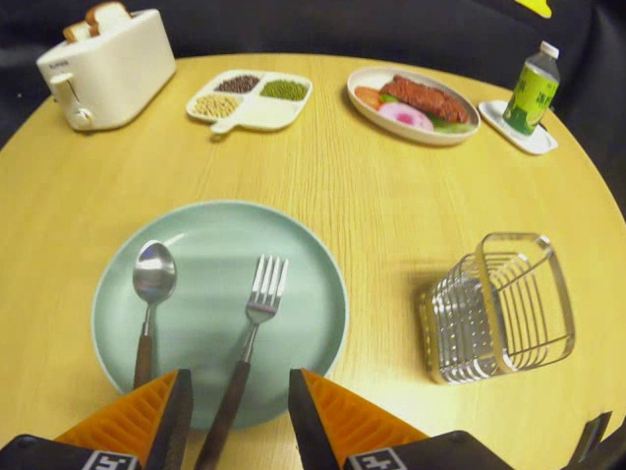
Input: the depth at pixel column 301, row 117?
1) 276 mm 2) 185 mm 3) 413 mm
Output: 3
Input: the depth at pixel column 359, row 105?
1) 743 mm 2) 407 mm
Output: 2
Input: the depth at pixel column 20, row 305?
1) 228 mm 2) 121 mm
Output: 1
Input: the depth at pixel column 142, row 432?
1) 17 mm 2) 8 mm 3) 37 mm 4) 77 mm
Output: 4
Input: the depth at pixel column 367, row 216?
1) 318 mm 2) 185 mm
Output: 1
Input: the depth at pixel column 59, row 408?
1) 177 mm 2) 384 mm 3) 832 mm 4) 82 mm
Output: 1
